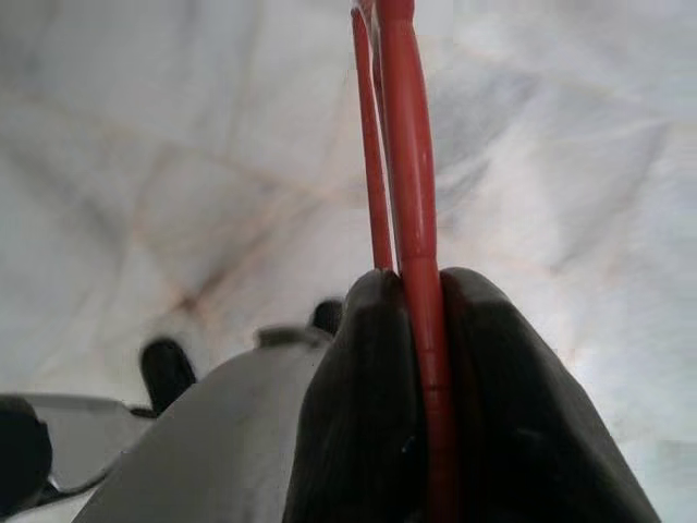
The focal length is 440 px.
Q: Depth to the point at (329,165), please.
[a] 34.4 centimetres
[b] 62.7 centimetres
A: [b] 62.7 centimetres
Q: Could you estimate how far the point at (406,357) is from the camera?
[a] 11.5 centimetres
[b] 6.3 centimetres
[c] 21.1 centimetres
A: [b] 6.3 centimetres
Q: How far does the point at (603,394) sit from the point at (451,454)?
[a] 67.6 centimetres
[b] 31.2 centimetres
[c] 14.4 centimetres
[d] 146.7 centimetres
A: [a] 67.6 centimetres
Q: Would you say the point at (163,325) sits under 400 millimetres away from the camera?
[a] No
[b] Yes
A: [a] No
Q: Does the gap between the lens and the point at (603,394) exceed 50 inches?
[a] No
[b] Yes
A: [a] No
